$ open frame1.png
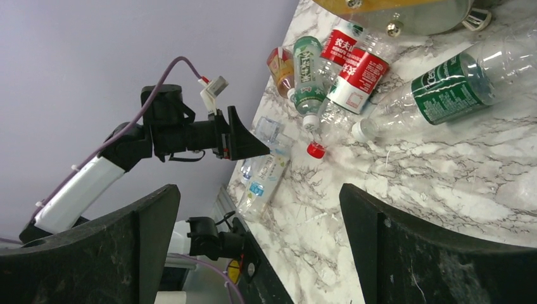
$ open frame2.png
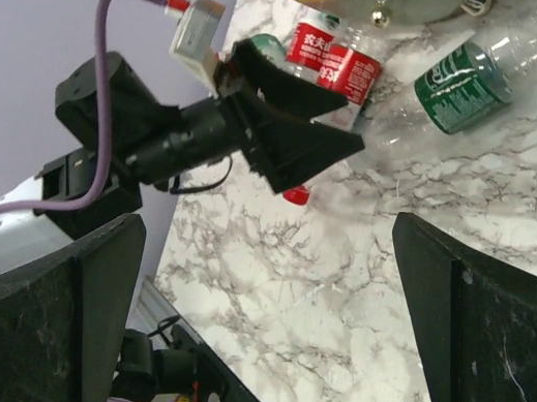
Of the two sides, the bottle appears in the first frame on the right.
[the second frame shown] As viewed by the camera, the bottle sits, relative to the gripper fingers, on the right.
